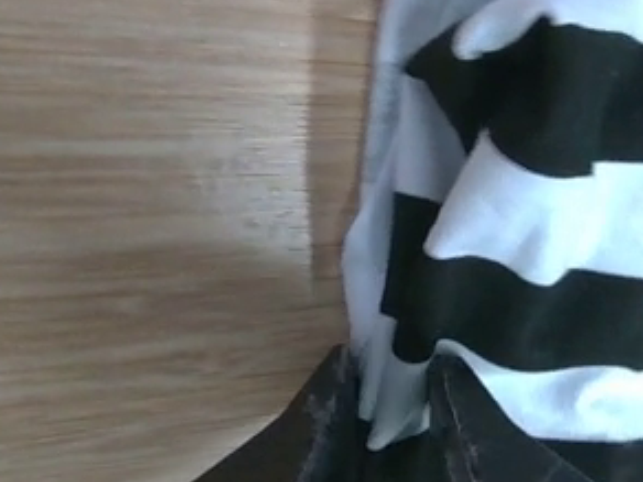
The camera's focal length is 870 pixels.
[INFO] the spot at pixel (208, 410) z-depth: 14.5 centimetres
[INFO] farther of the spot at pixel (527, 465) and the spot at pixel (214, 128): the spot at pixel (214, 128)
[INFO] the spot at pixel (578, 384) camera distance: 15.0 centimetres
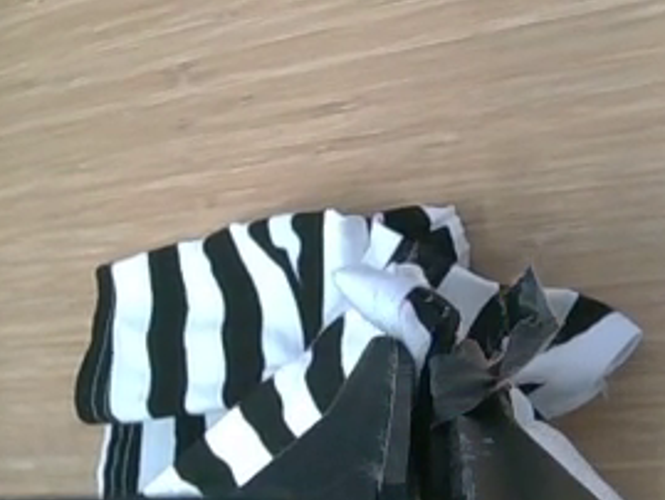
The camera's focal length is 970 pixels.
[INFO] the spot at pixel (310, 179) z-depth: 42.9 centimetres
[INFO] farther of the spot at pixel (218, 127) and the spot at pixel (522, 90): the spot at pixel (218, 127)
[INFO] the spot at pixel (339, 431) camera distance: 10.5 centimetres
